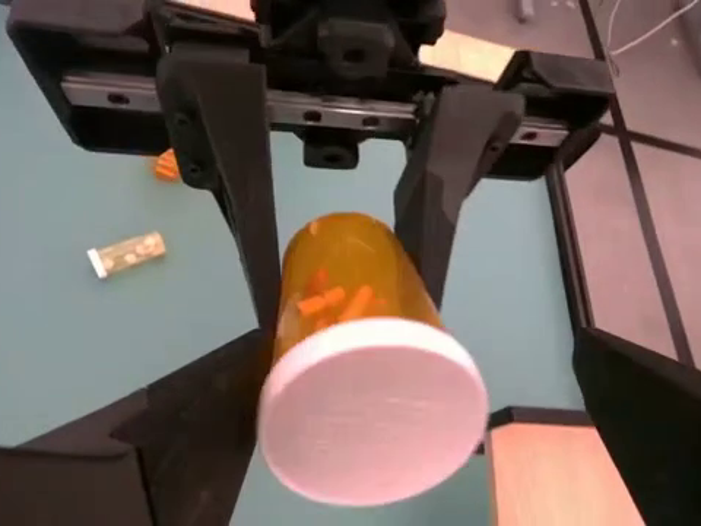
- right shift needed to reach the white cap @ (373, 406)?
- no
